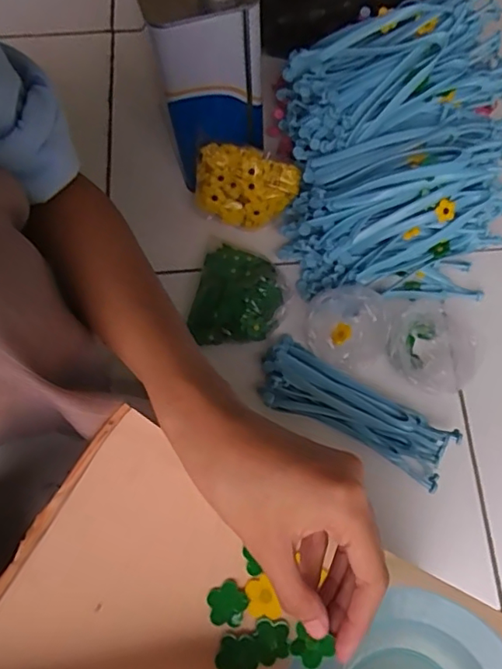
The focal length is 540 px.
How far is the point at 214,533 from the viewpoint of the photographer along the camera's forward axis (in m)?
0.32

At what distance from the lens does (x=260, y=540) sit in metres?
0.24

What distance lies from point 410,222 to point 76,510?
425mm

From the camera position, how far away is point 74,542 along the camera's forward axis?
0.32m

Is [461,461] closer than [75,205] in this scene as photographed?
No

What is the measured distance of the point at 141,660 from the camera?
11.58 inches

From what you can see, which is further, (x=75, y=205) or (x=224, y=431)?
(x=75, y=205)

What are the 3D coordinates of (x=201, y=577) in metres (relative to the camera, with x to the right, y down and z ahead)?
(-0.028, 0.141, 0.309)

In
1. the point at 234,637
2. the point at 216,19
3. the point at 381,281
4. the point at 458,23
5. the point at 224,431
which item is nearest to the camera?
the point at 224,431

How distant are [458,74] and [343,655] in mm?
548

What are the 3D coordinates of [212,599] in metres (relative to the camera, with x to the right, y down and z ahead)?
(-0.022, 0.151, 0.305)

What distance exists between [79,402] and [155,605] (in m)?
0.13

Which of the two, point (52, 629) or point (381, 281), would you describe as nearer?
point (52, 629)

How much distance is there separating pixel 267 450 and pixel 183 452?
0.132 ft

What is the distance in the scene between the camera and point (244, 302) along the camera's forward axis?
0.58 metres

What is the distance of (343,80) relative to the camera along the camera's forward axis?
0.57m

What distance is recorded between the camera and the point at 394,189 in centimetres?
55.4

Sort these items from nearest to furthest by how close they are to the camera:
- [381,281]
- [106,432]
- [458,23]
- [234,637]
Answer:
[234,637] < [106,432] < [458,23] < [381,281]

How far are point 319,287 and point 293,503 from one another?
403mm

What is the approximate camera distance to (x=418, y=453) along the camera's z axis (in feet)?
1.80

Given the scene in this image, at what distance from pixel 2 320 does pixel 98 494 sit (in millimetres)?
142

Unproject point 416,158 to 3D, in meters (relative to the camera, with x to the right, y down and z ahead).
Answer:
(0.171, -0.180, 0.547)

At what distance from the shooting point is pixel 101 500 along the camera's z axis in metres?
0.32
